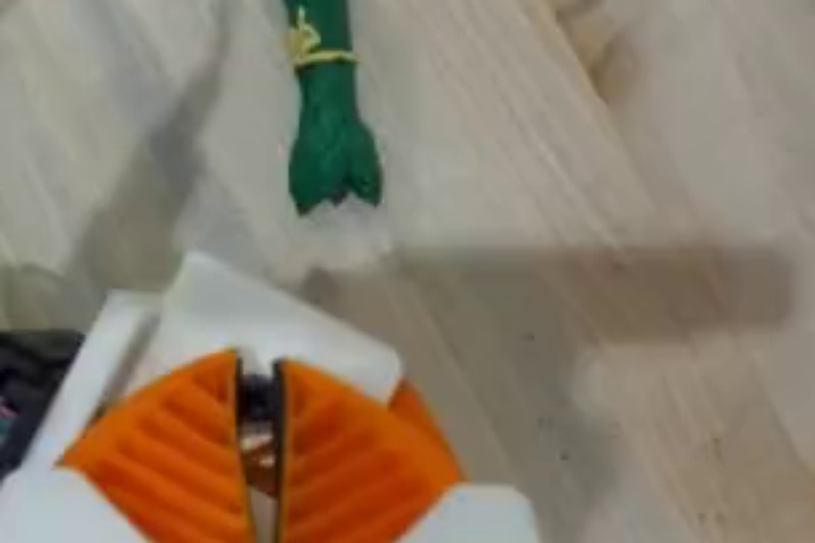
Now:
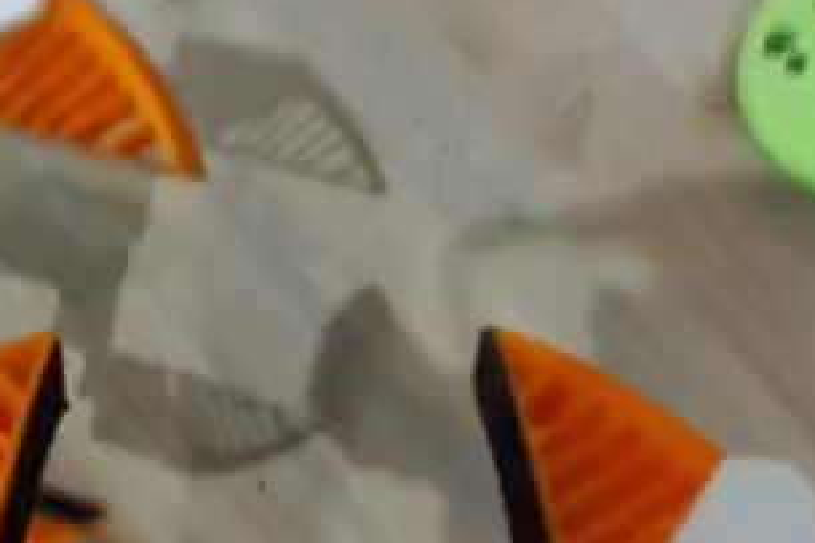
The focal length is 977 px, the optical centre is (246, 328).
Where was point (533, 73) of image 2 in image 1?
[670, 407]
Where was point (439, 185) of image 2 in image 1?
[553, 488]
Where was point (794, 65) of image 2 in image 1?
out of view
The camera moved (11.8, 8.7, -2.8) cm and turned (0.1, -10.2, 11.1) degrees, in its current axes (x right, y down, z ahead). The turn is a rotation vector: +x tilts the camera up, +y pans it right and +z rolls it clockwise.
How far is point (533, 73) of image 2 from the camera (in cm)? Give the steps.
Same point in image 1: (670, 407)
Lens distortion: small
Corrected for the turn = (670, 407) rotated by (-0.1, 10.2, -11.1) degrees = (904, 307)
Shift in x = 904 - 533 = 371 px
Pixels from centre = 904 - 246 = 658 px
Depth = (focal length · move right - pixels from centre · move ahead) / shift = (977 · 11.8 - 658 · (-2.8)) / 371 = (11528.6 - (-1842.4)) / 371 = 13371 / 371 = 36.0 cm
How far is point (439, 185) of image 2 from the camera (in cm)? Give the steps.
Same point in image 1: (553, 488)
Lens distortion: small
Corrected for the turn = (553, 488) rotated by (-0.1, 10.2, -11.1) degrees = (785, 418)
Shift in x = 785 - 439 = 346 px
Pixels from centre = 785 - 246 = 539 px
Depth = (focal length · move right - pixels from centre · move ahead) / shift = (977 · 11.8 - 539 · (-2.8)) / 346 = (11528.6 - (-1509.2)) / 346 = 13037.8 / 346 = 37.7 cm
